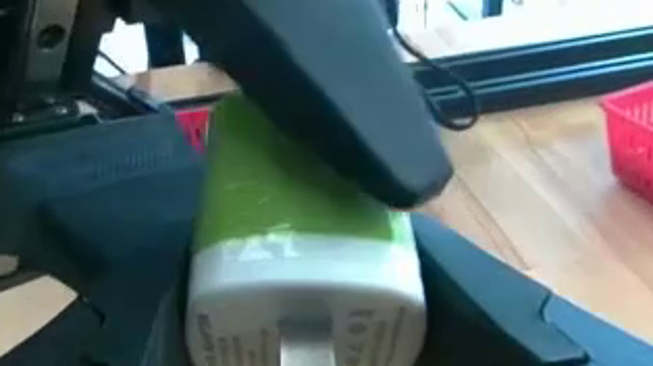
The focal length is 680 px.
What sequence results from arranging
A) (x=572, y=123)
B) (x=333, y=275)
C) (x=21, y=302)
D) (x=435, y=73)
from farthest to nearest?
(x=435, y=73) → (x=572, y=123) → (x=21, y=302) → (x=333, y=275)

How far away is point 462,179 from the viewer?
0.492m

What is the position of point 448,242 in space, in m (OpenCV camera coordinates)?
(0.016, 0.008, 0.096)

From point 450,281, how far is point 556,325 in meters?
0.014

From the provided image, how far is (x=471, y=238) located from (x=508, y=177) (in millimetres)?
73

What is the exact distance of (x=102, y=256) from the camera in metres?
0.116

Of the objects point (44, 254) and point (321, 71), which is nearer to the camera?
point (321, 71)

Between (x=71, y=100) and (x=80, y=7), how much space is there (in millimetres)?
25

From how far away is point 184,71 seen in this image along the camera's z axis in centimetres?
65.5

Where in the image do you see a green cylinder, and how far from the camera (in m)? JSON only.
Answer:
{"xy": [298, 215], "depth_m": 0.087}

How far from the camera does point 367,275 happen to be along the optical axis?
0.084 metres

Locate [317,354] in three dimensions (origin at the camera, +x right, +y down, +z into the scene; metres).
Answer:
(-0.001, 0.020, 0.083)

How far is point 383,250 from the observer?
87mm

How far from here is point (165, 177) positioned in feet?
0.458

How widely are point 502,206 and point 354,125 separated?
0.395 meters

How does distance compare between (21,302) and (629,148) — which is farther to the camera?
(629,148)

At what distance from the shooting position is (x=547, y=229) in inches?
17.51

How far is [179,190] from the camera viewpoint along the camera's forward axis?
13.8cm
